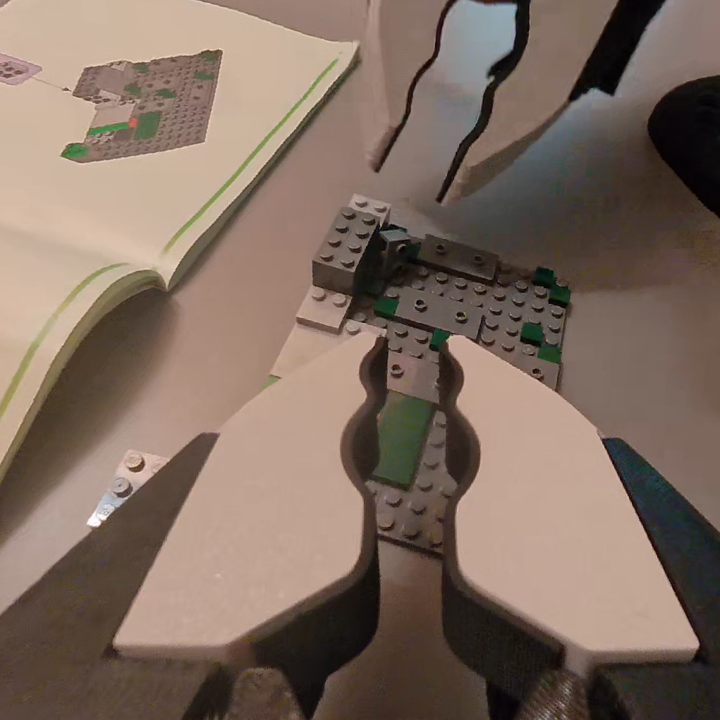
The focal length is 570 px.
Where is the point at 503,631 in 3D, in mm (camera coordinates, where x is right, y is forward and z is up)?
(17, 65, -32)

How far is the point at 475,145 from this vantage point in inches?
7.83

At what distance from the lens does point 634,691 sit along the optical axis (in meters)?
0.055

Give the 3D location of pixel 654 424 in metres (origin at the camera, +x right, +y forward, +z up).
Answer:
(0.110, 0.199, -0.024)

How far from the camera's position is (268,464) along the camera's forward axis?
0.293ft

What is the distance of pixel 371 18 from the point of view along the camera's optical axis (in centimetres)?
18.9

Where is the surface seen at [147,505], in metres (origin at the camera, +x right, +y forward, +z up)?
(-0.029, 0.083, -0.021)

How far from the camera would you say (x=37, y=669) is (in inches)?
2.47

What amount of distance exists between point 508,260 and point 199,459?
0.615ft

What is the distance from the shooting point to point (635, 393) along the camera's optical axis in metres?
0.206

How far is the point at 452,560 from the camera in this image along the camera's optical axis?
2.81 inches

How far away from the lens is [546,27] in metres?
0.183

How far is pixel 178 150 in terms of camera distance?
0.882ft
